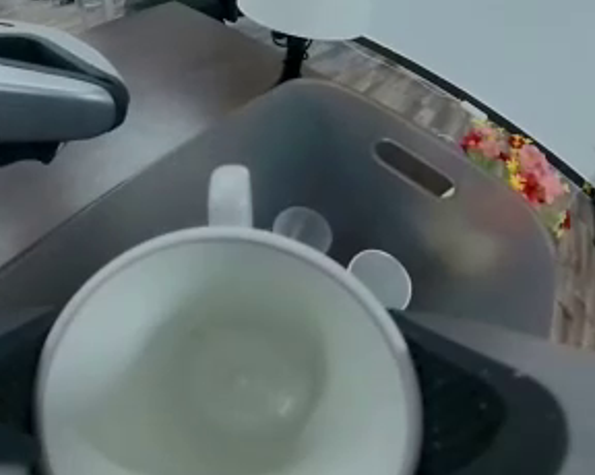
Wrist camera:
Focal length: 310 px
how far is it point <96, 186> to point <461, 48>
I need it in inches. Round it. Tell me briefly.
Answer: A straight line from point <96, 186> to point <461, 48> would be 102 inches long.
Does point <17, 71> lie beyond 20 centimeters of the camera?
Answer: no
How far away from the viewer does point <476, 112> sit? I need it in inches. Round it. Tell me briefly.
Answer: Measured from the camera, point <476, 112> is 88 inches away.
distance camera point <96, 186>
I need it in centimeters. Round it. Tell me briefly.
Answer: From the lens, point <96, 186> is about 40 centimeters away.
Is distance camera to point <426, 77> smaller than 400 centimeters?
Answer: yes
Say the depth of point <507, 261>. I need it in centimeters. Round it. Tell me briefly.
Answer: Looking through the camera, point <507, 261> is about 25 centimeters away.
